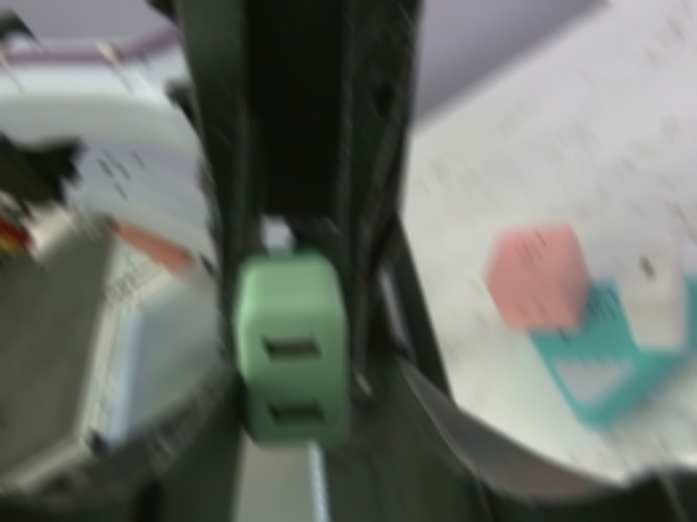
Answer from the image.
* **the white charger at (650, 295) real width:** 4.3 cm.
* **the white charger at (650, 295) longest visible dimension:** 7.0 cm.
